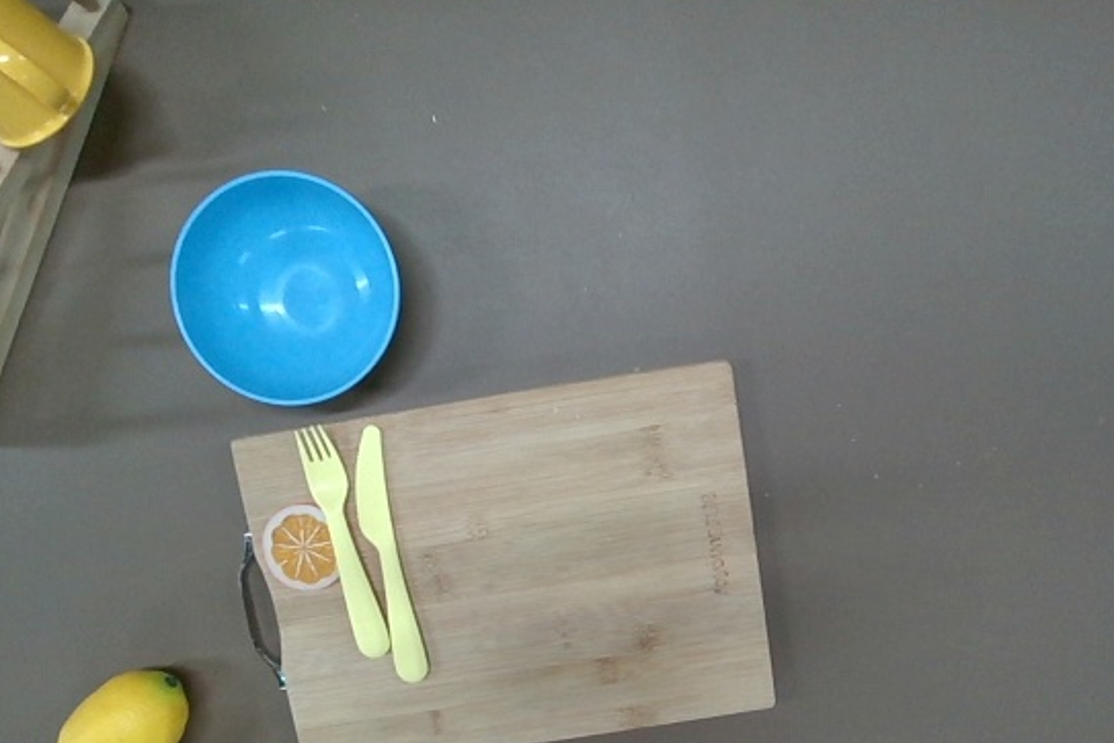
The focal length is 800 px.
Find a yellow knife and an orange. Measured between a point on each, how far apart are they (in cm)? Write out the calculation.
Yellow knife: pixel (372, 489), depth ≈ 51.6 cm
Orange: pixel (300, 555), depth ≈ 52.1 cm
Offset across the image ≈ 6.5 cm
Depth offset = 52.1 - 51.6 = 0.5 cm
Distance = sqrt(offset across the image^2 + depth offset^2) = sqrt(6.5^2 + 0.5^2) = 6.5 cm
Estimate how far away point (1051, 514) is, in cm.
53.7
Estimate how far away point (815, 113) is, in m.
0.502
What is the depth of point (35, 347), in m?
0.519
